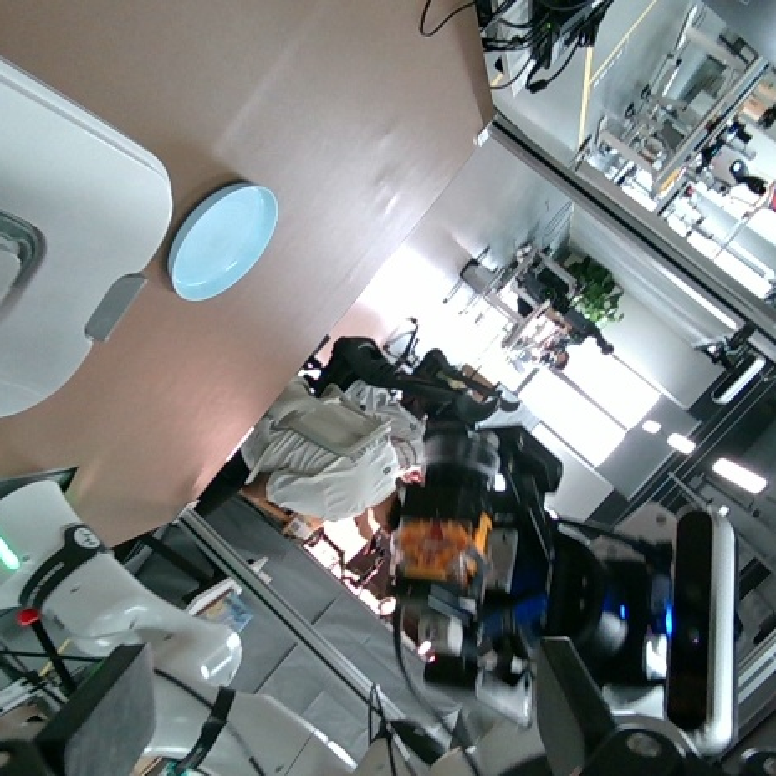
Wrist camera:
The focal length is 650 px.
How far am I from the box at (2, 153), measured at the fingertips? 35.8 centimetres from the fingertips.
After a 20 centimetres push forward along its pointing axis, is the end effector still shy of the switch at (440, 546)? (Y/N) N
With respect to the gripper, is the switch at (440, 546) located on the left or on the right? Right!
